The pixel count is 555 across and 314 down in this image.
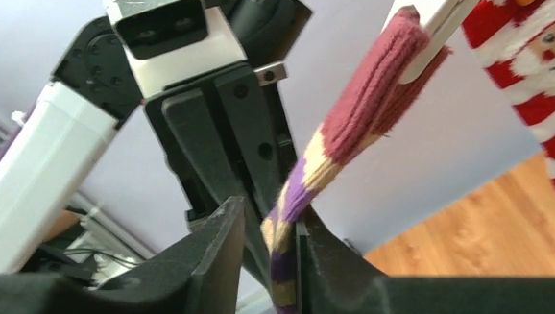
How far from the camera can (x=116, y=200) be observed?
718 millimetres

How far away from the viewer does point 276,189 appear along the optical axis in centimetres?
20.8

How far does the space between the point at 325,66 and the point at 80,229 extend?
0.48 meters

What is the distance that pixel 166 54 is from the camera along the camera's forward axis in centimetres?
20.8

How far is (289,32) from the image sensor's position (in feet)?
0.94

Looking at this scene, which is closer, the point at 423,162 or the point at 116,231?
the point at 423,162

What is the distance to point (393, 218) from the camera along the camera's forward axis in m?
0.71

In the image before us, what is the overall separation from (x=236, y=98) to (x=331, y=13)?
0.40 metres

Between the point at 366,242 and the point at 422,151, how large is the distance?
200mm

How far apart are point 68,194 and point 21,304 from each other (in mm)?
313

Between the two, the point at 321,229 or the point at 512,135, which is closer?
the point at 321,229

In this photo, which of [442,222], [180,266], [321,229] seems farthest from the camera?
[442,222]

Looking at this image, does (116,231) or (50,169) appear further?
(116,231)

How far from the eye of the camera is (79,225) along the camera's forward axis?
0.69 metres

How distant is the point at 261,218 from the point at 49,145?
0.18m

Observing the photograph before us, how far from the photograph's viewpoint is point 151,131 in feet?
2.15

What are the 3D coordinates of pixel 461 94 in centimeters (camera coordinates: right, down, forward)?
(27.1, -9.2, 60.1)

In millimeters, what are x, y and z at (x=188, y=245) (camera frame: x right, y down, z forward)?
(-21, 21, 99)

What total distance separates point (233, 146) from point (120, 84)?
113 millimetres

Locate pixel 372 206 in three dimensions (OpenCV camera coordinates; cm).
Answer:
(16.2, 8.5, 70.4)

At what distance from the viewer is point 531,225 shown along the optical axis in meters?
0.50

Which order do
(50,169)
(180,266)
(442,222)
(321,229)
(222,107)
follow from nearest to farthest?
1. (180,266)
2. (321,229)
3. (222,107)
4. (50,169)
5. (442,222)

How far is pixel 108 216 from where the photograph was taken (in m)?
0.73
